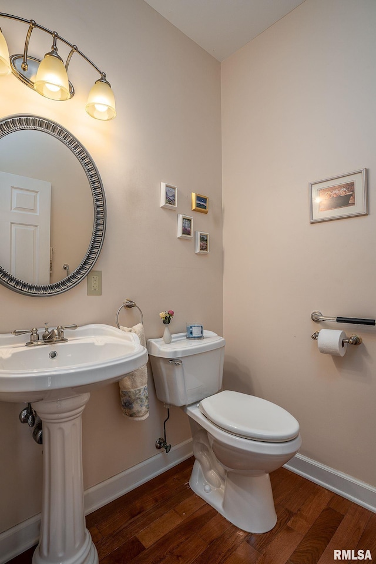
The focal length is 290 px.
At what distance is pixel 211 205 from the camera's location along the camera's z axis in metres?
2.05

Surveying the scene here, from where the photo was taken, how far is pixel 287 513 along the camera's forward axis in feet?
4.51

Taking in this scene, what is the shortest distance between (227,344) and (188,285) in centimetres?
57

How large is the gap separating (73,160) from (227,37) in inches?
58.1

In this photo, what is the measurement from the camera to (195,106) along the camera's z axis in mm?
1940

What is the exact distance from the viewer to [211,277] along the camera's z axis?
2.04 meters

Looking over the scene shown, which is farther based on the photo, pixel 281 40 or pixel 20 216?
pixel 281 40

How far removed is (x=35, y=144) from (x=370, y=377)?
1910 mm

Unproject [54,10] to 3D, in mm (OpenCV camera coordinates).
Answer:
(-608, -1242, 1305)

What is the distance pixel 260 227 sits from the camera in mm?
1900

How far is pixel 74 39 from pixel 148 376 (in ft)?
5.77

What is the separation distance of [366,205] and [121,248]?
4.19 ft

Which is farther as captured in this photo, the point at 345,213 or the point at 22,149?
the point at 345,213

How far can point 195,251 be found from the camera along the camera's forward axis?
1911 millimetres

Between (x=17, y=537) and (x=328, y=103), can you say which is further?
(x=328, y=103)

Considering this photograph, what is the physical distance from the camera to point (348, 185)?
1509 millimetres

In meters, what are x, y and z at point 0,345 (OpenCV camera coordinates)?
(-0.73, 0.25, 1.10)

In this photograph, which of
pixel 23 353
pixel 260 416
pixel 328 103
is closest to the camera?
pixel 23 353

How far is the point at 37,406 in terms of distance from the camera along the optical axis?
0.97 metres

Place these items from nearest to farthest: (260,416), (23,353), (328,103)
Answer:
1. (23,353)
2. (260,416)
3. (328,103)

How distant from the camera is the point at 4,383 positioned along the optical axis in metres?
0.78

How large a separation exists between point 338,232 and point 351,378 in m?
0.77

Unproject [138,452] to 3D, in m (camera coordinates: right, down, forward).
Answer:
(-0.27, 0.94, 1.58)
